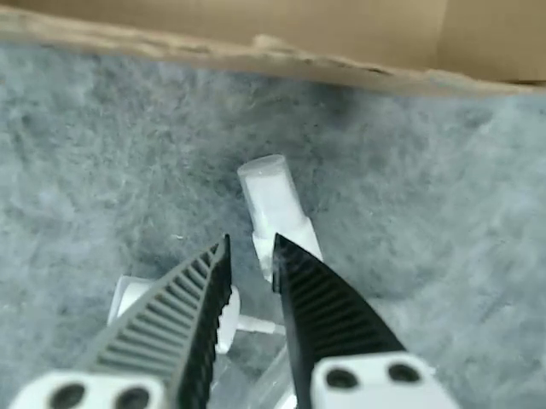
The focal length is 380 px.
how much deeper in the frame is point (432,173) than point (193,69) Point (432,173) is farther by 0.9 inches.
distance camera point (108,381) Point (108,381) sits about 2.9 inches away.
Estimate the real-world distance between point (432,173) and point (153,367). 4.8 inches or so.
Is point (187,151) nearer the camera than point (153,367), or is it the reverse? Looks like point (153,367).
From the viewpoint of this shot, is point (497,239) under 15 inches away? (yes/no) Yes.
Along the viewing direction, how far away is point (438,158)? The camera is 6.0 inches from point (438,158).
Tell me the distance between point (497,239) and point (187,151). Estimated: 5.2 inches.
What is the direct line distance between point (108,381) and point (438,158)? My estimate is 5.3 inches.
